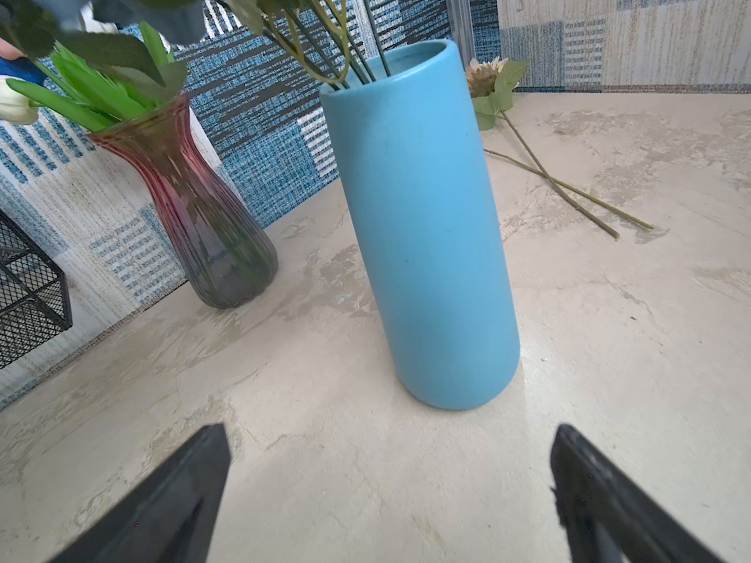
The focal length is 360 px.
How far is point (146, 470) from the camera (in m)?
0.30
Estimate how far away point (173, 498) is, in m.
0.07
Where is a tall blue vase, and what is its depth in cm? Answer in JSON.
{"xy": [407, 146], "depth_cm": 16.2}
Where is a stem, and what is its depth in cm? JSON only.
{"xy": [549, 179], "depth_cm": 44.3}
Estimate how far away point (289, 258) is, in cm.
48.3
